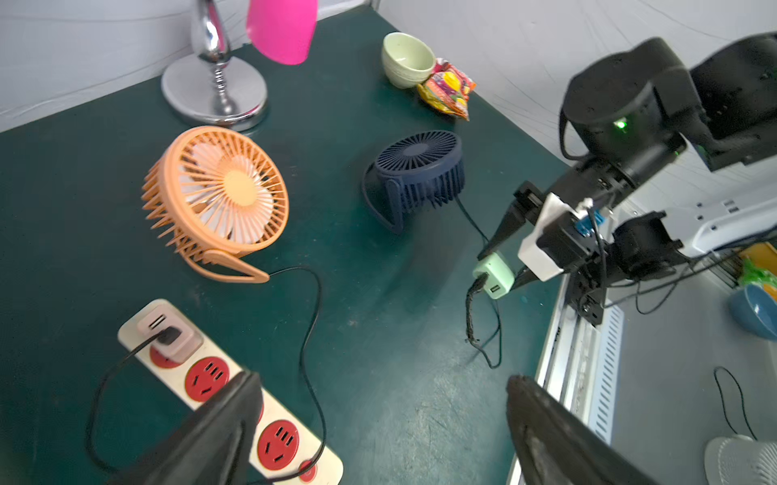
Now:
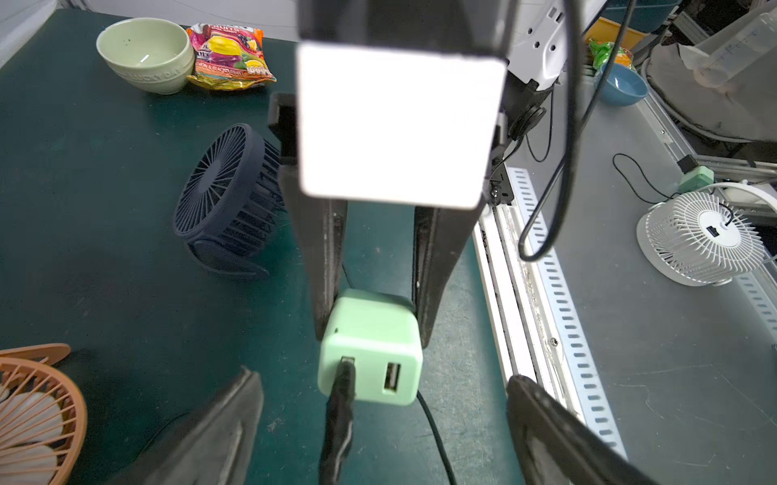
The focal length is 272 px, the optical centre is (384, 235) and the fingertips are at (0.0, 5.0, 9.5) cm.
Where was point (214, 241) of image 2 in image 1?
[400, 187]
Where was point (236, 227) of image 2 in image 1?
[412, 189]
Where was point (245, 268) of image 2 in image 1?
[393, 217]
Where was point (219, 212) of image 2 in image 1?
[418, 173]
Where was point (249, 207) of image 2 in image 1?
[425, 184]
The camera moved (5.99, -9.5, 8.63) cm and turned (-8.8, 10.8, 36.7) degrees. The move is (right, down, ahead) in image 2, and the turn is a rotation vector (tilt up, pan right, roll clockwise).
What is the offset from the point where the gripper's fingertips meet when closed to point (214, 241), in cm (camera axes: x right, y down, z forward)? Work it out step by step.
Match in image 1: (400, 187)
Lens distortion: small
Corrected for the turn = (400, 187) rotated by (8.8, -10.8, -36.7) degrees = (304, 160)
Disparity in x = 304 - 214 = 90 px
Pixels from centre = 304 - 384 = -80 px
Depth = (focal length * move right - pixels from centre * move ahead) / disparity = (272 * 5.99 - (-80) * 8.63) / 90 = (1629.28 - (-690.4)) / 90 = 2319.68 / 90 = 25.8 cm
Right of the camera = (x - centre x) * depth / focal length = (214 - 384) * 25.8 / 272 = -16.1 cm
Down from the camera = (y - centre y) * depth / focal length = (241 - 235) * 25.8 / 272 = 0.6 cm
From the fingertips = (right, down, depth) - fingertips = (-16.1, 0.6, 25.8) - (0.0, 5.0, 9.5) = (-16.1, -4.4, 16.3) cm
Between the fingers? no
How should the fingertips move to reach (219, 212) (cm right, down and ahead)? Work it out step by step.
Match in image 1: (418, 173)
Lens distortion: small
Corrected for the turn = (418, 173) rotated by (8.8, -10.8, -36.7) degrees = (310, 137)
Disparity in x = 310 - 219 = 91 px
Pixels from centre = 310 - 384 = -74 px
Depth = (focal length * move right - pixels from centre * move ahead) / disparity = (272 * 5.99 - (-74) * 8.63) / 91 = (1629.28 - (-638.62)) / 91 = 2267.9 / 91 = 24.9 cm
Right of the camera: about -15.1 cm
Down from the camera: about -1.9 cm
From the fingertips = (right, down, depth) - fingertips = (-15.1, -1.9, 24.9) - (0.0, 5.0, 9.5) = (-15.1, -6.9, 15.4) cm
Between the fingers? no
